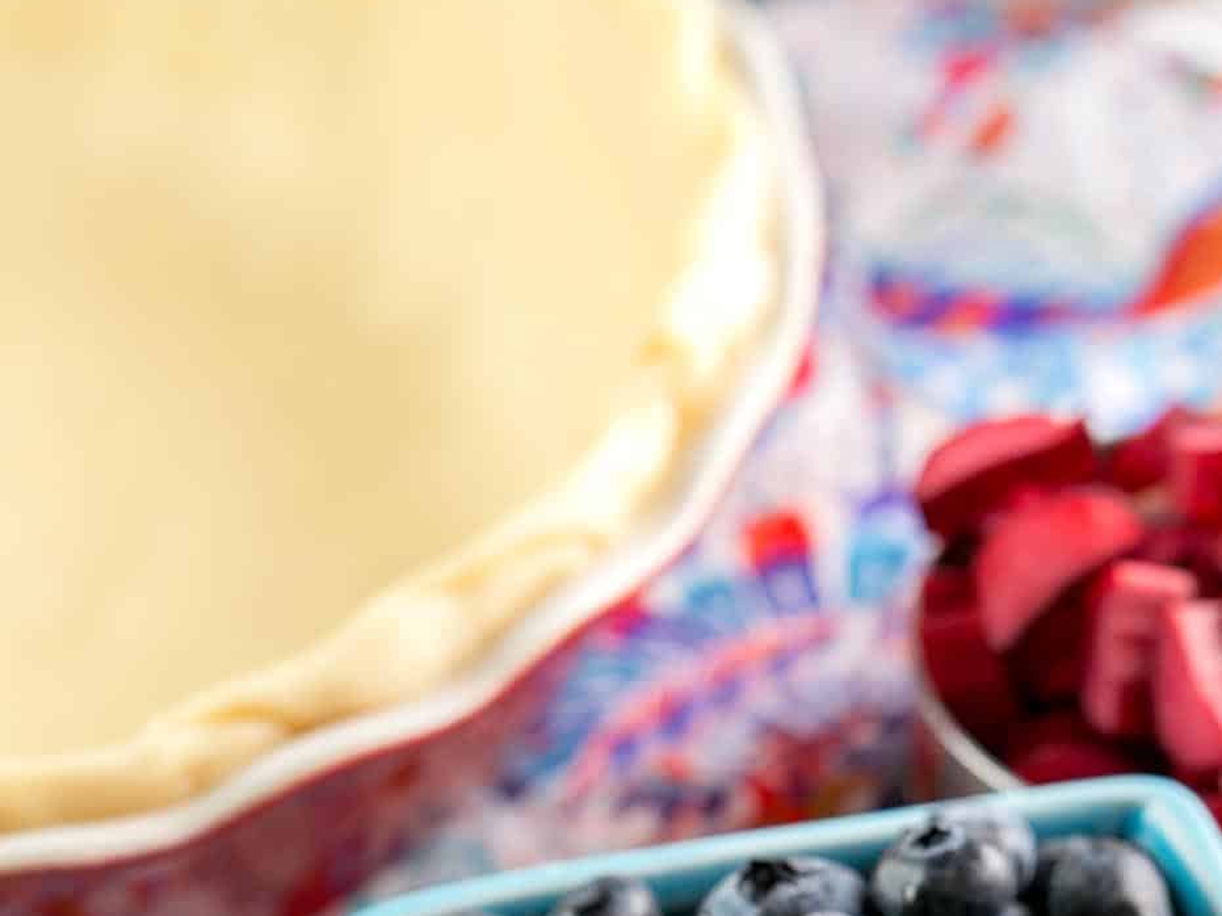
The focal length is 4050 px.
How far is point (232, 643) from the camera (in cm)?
61.0
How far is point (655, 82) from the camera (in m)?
0.641
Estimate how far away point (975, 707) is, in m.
0.560
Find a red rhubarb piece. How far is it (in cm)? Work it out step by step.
Position in the image: (999, 469)
Endpoints: (919, 499), (1087, 433)
Size in the image = √((1087 − 919)² + (499 − 433)²) = 180 px
Physical size ≈ 2.5 cm
Depth = focal length × physical size ÷ size in the image = 4050 × 2.5 ÷ 180 = 56.2 cm
